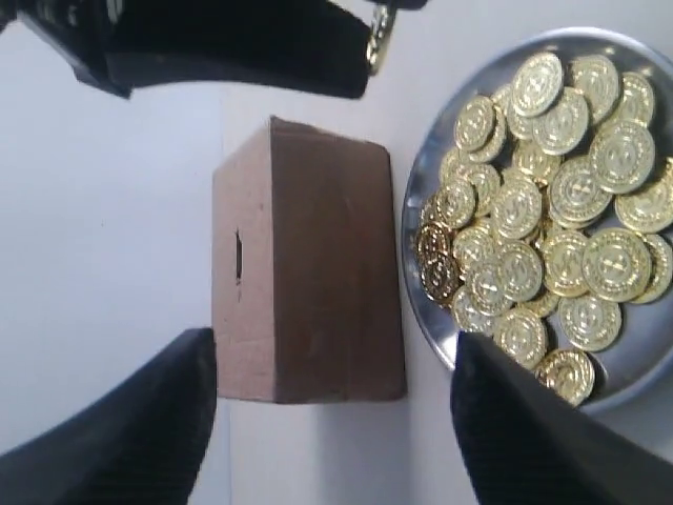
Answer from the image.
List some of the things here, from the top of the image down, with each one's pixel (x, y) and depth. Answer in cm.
1. brown cardboard box: [306, 302], 35.2 cm
2. round metal tray: [643, 351], 23.7 cm

